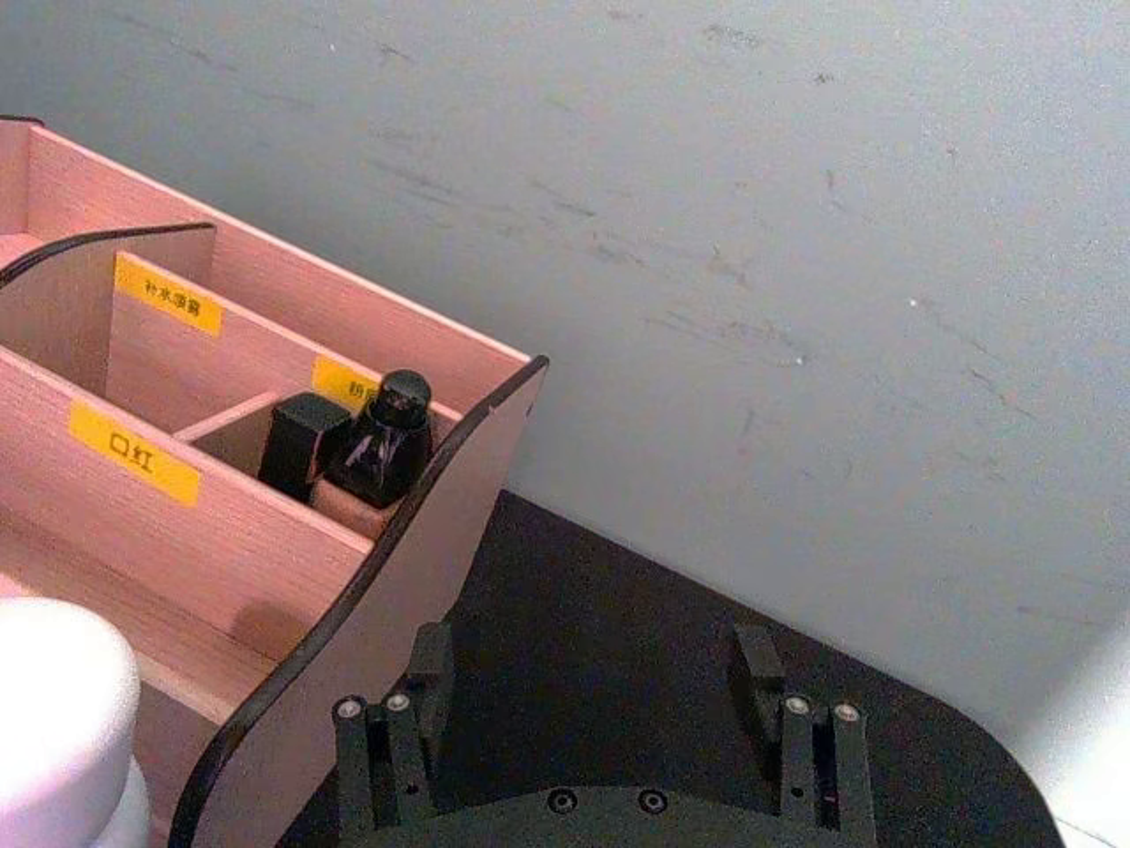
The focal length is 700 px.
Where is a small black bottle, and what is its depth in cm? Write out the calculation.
Pixel: (378, 463)
Endpoints: (359, 498), (425, 381)
Size in pixels = sqrt((425 - 359)**2 + (498 - 381)**2) = 134 px
Physical size ~ 4.3 cm
Depth = focal length * physical size / size in pixels = 700 * 4.3 / 134 = 22.5 cm
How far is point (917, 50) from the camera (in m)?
0.321
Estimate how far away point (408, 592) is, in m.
0.242
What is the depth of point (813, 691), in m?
0.388
